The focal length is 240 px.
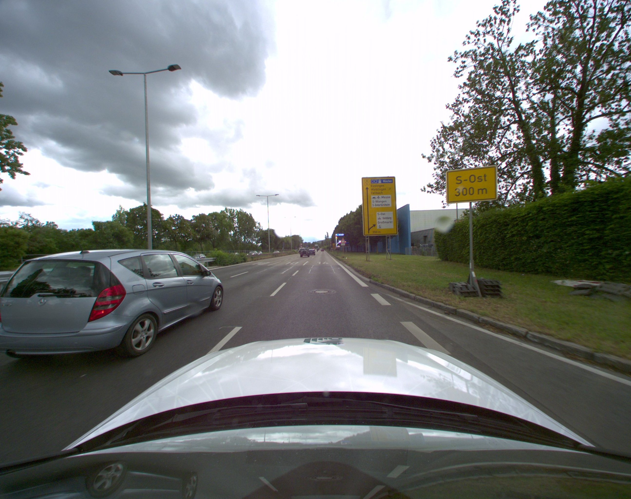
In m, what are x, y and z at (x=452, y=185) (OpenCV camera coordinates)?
(3.69, -1.72, 6.57)

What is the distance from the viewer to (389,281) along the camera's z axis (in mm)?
9108

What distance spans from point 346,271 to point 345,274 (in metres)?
1.85

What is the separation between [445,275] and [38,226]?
4923 centimetres

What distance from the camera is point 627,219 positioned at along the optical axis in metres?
6.41

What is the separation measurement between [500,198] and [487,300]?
14.9 metres

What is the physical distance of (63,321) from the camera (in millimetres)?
2494

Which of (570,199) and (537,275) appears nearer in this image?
(570,199)

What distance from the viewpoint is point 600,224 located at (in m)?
6.99

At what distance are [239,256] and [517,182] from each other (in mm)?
25216

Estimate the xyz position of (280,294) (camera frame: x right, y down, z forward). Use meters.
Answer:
(-1.33, 1.54, 7.95)

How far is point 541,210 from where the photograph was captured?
8.93m

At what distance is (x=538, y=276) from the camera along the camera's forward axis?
28.9 ft

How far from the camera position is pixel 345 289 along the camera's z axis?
868 centimetres

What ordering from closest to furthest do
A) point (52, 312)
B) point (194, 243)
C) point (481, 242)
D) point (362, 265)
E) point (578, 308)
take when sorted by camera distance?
1. point (52, 312)
2. point (578, 308)
3. point (481, 242)
4. point (362, 265)
5. point (194, 243)

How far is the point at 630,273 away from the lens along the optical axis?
650cm

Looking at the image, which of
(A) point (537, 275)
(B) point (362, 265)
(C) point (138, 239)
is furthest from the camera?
(C) point (138, 239)

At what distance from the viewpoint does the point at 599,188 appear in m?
7.02

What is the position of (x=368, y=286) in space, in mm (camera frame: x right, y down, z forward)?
(1900, 1475, 9177)

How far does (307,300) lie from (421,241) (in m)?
60.4

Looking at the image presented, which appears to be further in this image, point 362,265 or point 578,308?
point 362,265

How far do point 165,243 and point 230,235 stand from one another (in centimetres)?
2853

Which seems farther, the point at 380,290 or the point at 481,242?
the point at 481,242
